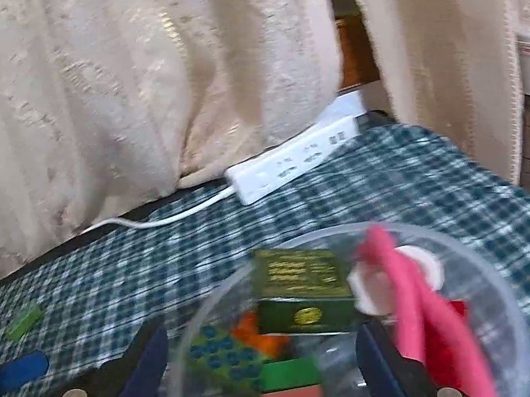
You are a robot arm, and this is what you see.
Prompt: Can you estimate how wide the white plug block at (254, 178) actually is? [mm] Format: JSON
Response: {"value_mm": 47}

Prompt: How wide must the gripper open to fit around the dark green box at (301, 289)? [mm] Format: JSON
Response: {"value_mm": 62}

Prompt: Estimate the true distance between the dark green box at (301, 289) and the green block at (279, 374). [mm] Format: JSON
Response: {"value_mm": 57}

Prompt: please estimate depth for the white plug block at (254, 178)
[mm] Format: JSON
Response: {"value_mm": 423}

